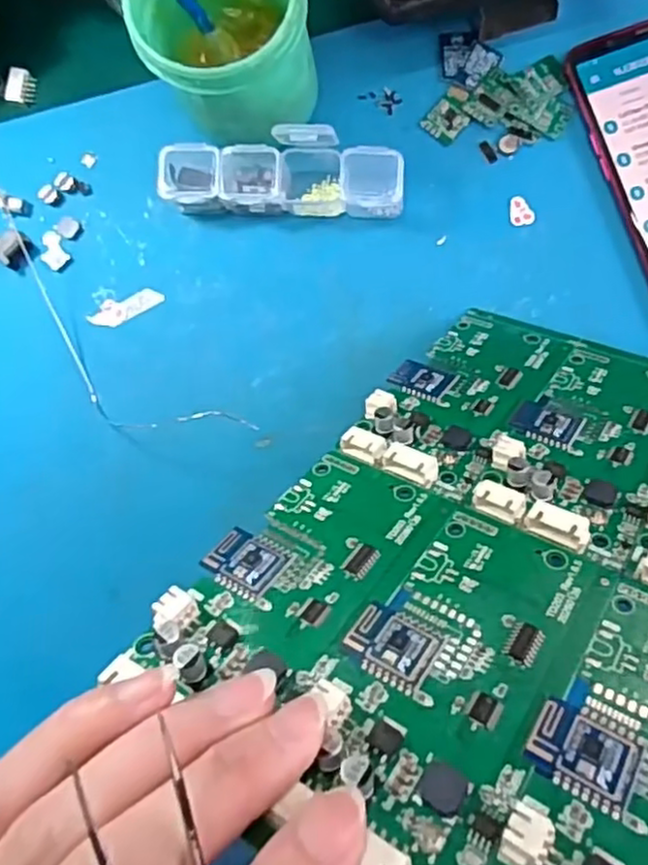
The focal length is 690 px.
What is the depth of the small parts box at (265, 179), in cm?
28.2
